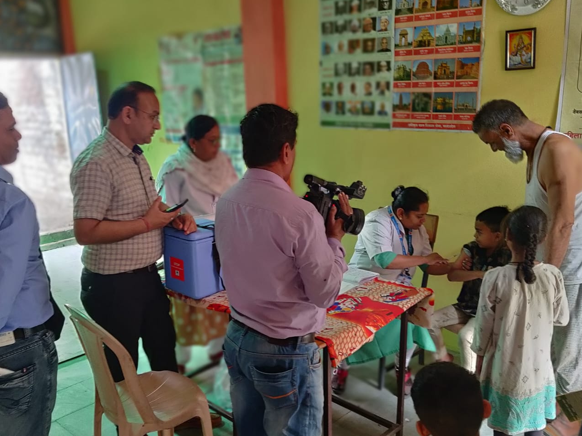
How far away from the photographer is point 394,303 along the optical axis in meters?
2.02

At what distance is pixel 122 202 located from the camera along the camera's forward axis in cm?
196

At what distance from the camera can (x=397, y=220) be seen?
225cm

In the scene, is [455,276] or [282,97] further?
[282,97]

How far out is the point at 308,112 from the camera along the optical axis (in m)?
2.62

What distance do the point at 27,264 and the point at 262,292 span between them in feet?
2.32

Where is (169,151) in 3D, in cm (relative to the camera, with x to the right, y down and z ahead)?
(-74, -40, 300)

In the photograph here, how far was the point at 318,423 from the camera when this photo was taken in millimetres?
1667

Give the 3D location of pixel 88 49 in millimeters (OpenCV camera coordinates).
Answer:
(-1690, -1408, 4152)

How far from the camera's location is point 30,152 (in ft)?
13.5

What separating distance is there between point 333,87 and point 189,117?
1.93m

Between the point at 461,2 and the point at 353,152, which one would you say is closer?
the point at 461,2

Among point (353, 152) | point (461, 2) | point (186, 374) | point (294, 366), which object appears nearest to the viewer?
point (294, 366)

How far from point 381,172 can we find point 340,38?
67 centimetres

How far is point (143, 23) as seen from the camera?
149 inches

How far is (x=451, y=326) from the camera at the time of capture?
7.48ft

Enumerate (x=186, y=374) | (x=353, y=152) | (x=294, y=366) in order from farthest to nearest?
(x=186, y=374)
(x=353, y=152)
(x=294, y=366)

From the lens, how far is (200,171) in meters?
2.83

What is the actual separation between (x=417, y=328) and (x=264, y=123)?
1.43m

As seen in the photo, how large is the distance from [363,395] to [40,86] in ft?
12.9

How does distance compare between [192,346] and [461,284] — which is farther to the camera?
[192,346]

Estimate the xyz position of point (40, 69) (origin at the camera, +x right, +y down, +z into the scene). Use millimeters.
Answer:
(-2264, -1337, 4471)

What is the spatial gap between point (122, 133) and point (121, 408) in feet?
3.53
